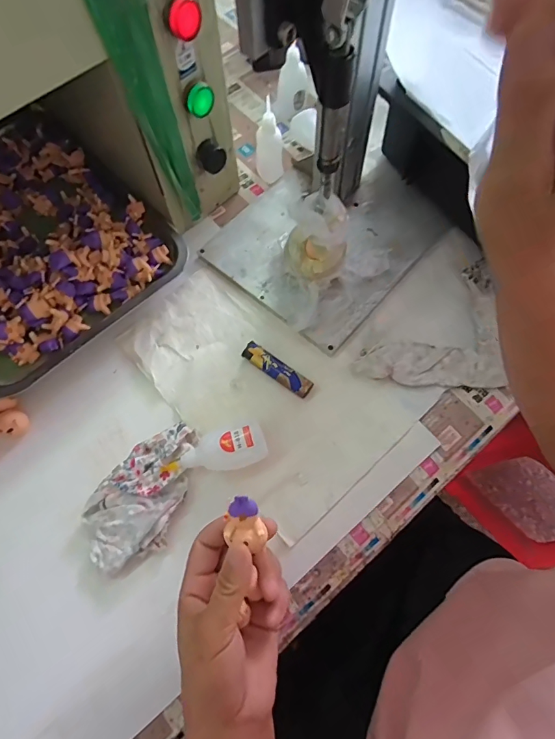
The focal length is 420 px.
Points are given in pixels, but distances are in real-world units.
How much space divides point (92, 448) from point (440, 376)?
36.0 centimetres

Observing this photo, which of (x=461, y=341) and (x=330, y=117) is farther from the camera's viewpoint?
(x=461, y=341)

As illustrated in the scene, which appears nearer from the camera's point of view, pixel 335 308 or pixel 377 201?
pixel 335 308

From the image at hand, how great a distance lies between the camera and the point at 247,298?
1.553ft

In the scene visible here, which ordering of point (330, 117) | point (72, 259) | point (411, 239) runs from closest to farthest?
point (330, 117) < point (72, 259) < point (411, 239)

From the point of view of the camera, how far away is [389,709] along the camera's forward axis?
35.0 cm

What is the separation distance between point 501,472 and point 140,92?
106.6 cm

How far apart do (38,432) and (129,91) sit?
32.6 cm

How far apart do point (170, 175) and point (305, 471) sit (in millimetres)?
325

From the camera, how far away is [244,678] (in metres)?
0.28

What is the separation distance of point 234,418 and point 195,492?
0.08m

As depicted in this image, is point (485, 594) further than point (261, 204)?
No

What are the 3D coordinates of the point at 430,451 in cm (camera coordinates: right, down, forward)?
(15.0, 8.1, 41.1)

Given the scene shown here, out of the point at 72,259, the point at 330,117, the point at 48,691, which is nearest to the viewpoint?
the point at 330,117

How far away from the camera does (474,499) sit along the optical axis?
0.92 metres

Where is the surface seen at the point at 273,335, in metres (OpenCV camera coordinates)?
(-0.004, -0.037, 0.454)

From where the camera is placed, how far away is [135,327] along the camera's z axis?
0.47 meters

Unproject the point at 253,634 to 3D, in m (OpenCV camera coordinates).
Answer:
(-0.018, 0.191, 0.301)

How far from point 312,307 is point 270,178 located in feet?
0.68

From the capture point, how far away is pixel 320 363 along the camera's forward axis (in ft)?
1.45

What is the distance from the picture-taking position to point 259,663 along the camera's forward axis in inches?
11.48

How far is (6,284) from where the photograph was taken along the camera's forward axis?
436mm

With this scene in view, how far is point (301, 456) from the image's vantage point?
41.1 cm
